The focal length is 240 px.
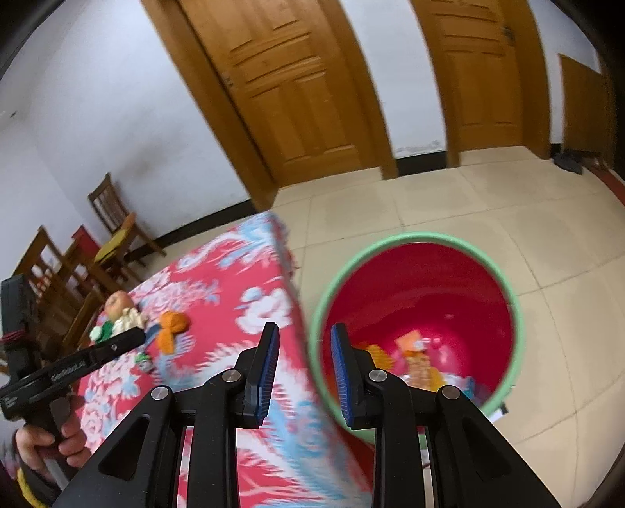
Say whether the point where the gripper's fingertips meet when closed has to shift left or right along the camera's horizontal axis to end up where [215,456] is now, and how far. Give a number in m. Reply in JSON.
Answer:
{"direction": "left", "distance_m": 0.025}

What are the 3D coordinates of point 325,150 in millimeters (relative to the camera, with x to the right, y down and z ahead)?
(125, -806, 1522)

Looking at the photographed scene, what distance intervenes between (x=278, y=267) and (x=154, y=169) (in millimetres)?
1694

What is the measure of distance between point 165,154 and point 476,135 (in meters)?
2.18

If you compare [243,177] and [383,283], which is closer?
[383,283]

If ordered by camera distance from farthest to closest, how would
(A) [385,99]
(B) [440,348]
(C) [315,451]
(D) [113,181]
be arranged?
(D) [113,181] > (A) [385,99] > (B) [440,348] > (C) [315,451]

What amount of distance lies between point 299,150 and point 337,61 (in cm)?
70.0

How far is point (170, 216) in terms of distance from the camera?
173.5 centimetres

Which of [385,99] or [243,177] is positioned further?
[243,177]

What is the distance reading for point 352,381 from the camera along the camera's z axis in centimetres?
7.5

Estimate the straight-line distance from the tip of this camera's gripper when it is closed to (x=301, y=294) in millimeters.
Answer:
904

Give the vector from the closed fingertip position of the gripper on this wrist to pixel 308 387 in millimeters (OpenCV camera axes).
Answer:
(0, 68, 65)

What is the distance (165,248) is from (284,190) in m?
1.24

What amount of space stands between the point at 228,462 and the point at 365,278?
11.49 inches

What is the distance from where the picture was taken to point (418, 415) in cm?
6.1

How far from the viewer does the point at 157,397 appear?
61 millimetres

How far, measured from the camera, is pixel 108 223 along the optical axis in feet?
5.25

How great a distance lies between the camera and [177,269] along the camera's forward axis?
1.436 ft

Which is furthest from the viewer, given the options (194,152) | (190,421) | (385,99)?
(194,152)

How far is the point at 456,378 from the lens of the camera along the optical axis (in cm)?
32.4

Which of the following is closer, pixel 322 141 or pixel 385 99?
pixel 385 99

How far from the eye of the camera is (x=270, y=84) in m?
1.20

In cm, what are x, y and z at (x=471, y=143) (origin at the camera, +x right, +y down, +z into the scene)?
(116.4, -87.9, 125.1)

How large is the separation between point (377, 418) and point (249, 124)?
178.4 cm

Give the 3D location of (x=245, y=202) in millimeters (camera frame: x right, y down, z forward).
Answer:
(-429, -460, 1622)

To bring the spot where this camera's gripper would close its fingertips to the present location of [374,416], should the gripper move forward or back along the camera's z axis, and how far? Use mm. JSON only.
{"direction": "back", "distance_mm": 66}

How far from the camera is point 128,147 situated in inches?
49.32
